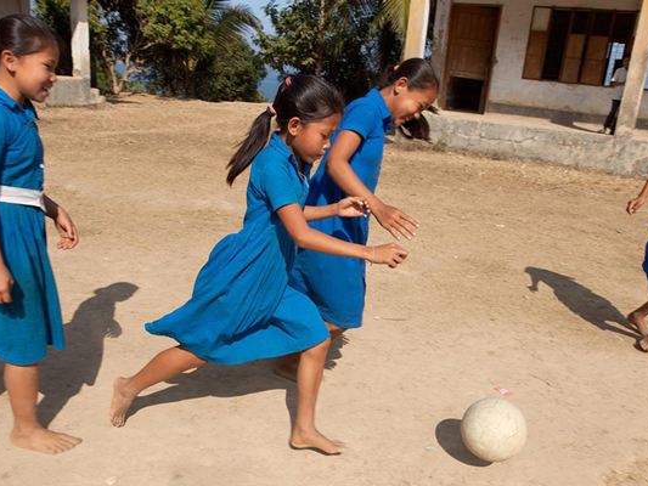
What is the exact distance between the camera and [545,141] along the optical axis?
10.3m

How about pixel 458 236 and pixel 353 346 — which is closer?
pixel 353 346

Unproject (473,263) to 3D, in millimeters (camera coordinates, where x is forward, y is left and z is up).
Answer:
(5195, -1319, -177)

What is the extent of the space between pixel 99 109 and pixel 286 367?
12725 millimetres

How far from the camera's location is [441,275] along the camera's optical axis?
4.85 meters

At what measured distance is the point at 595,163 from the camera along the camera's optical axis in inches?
395

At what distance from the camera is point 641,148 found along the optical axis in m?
9.62

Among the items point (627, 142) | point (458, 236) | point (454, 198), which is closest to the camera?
point (458, 236)

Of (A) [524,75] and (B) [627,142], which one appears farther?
(A) [524,75]

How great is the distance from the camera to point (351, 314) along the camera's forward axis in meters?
2.78

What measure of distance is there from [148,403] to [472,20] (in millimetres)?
12289

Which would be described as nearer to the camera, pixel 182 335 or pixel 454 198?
pixel 182 335

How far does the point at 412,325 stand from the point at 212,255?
1.87 m

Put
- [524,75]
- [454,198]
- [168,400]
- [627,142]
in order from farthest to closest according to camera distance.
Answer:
[524,75]
[627,142]
[454,198]
[168,400]

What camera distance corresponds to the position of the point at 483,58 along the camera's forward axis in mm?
13220

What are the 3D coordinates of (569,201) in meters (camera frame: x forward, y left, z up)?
(7.96, -3.34, 0.57)

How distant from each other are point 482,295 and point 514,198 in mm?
3806

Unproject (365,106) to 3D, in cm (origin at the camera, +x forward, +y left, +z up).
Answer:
(263, -18, 61)

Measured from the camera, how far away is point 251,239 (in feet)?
7.71

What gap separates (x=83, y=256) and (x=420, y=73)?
3110 millimetres

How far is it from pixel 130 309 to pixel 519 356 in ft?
7.99

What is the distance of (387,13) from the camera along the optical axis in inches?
590

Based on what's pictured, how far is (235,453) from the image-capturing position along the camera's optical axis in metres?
2.51
